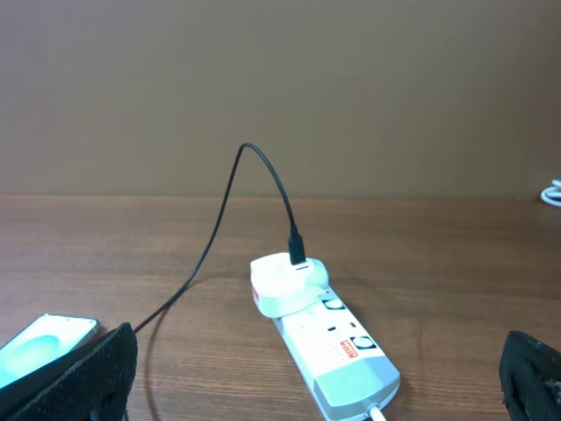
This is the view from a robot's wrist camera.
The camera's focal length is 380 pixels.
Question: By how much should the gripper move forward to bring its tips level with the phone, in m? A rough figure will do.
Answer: 0.20 metres.

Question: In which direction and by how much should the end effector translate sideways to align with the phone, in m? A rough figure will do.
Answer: Left by 0.25 metres.

